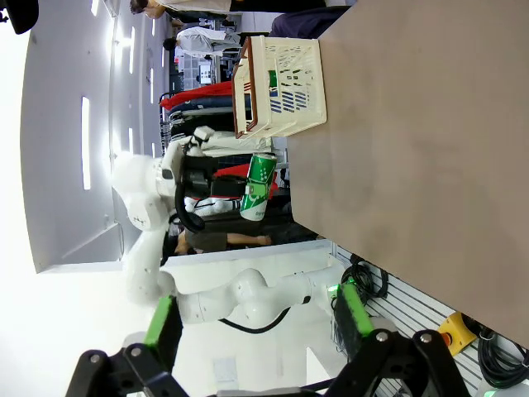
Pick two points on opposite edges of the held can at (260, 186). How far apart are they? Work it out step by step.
Actual size ≈ 5.1 cm
Edge pixels: (246, 184), (270, 189)
Size in pixels = √((270 - 246)² + (189 - 184)²) = 25 px
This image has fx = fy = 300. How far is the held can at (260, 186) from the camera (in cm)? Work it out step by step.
Distance from the camera = focal length × actual size / size in pixels = 300 × 5.1 / 25 = 61.2 cm
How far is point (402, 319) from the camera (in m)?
0.733
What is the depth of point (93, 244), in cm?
317.4
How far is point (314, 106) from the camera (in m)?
0.777
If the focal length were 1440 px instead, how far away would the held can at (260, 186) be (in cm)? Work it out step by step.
Distance from the camera = focal length × actual size / size in pixels = 1440 × 5.1 / 25 = 293.8 cm
